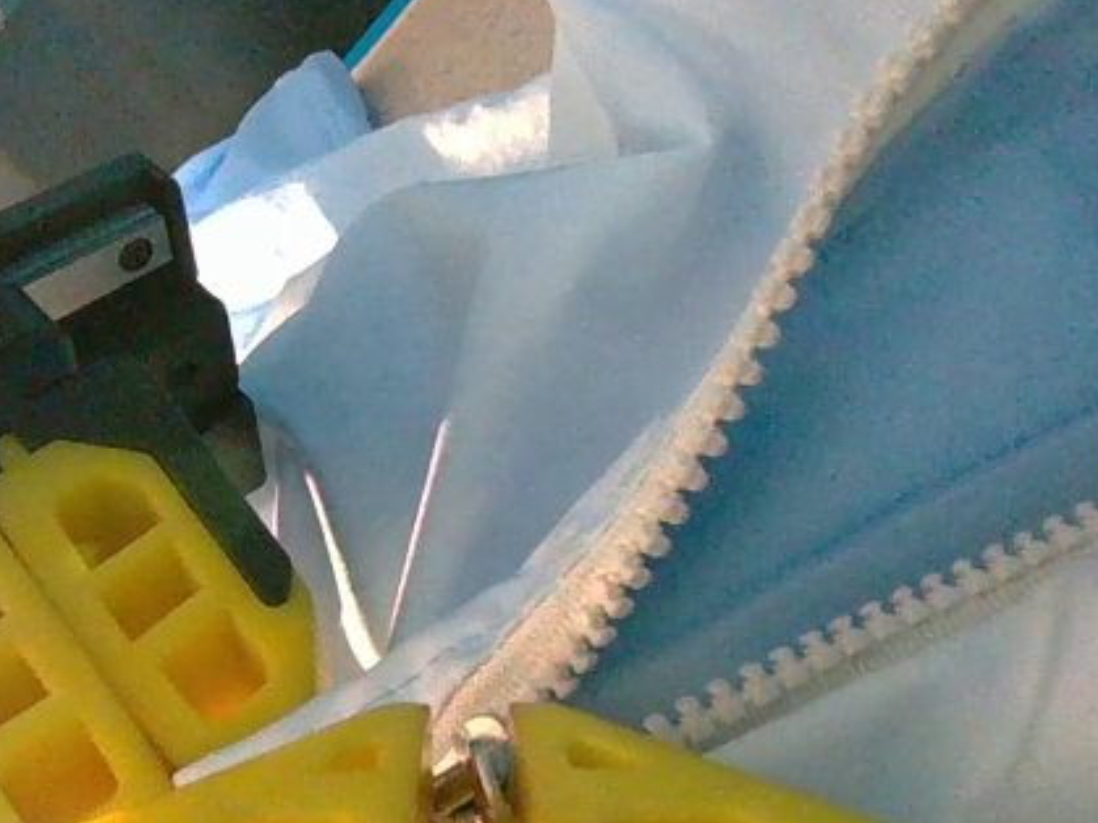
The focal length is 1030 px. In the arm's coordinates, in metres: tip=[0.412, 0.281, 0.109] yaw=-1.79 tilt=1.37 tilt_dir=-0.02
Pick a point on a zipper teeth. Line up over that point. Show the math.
Zipper teeth: at (559, 640)
Spot straight below the gripper: (469, 755)
Gap right in the picture ≈ 0.008 m
Gap up in the picture ≈ 0.011 m
Picture right, in the arm's axes = (cos(yaw), sin(yaw)) = (cos(-1.79), sin(-1.79)) = (-0.217, -0.976)
Picture up, in the arm's axes = (-sin(yaw), cos(yaw)) = (0.976, -0.217)
Move = gap right · picture right + gap up · picture up = 0.008 · (-0.217, -0.976) + 0.011 · (0.976, -0.217) = (0.009, -0.010) m
Target = tip + move = (0.412, 0.281) + (0.009, -0.010) = (0.421, 0.271) m
Length of the move = √(0.009² + (-0.010)²) = 0.013 m
Already lined up (within 0.02 m)? 0.013 < 0.02, so yes
